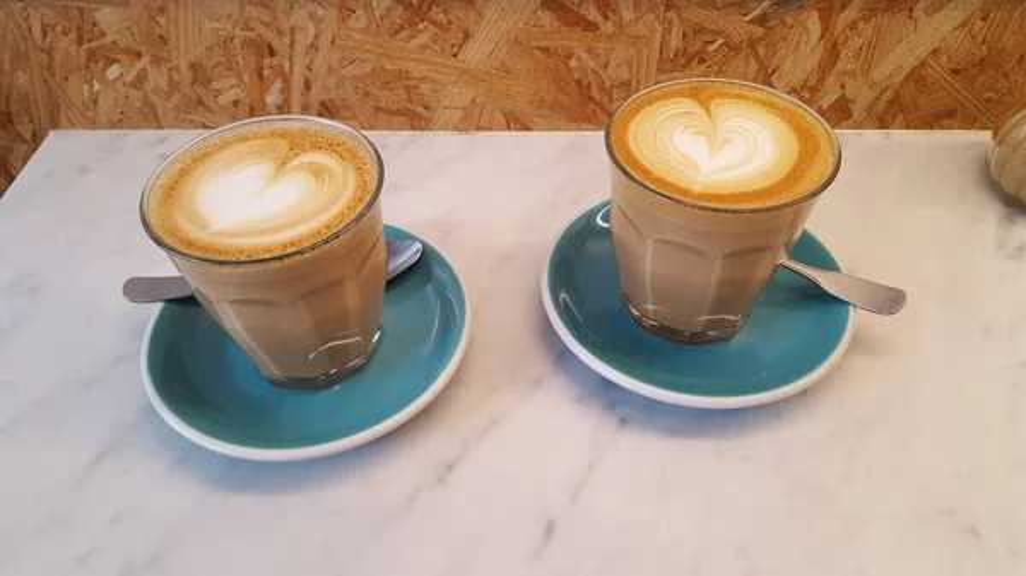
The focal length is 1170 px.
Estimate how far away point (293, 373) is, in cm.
49.0
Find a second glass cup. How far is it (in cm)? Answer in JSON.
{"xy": [688, 233], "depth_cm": 46.8}
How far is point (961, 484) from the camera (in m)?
0.455
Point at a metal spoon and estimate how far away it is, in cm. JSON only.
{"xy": [180, 288], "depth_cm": 51.4}
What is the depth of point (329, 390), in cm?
49.0
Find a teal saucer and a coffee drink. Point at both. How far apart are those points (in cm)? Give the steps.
Teal saucer: at (306, 417), depth ≈ 47.5 cm
Coffee drink: at (279, 240), depth ≈ 44.7 cm
Gap across the image ≈ 7.1 cm
Depth gap = 47.5 - 44.7 = 2.8 cm
Straight-line distance = sqrt(gap across the image^2 + depth gap^2) = sqrt(7.1^2 + 2.8^2) = 7.6 cm
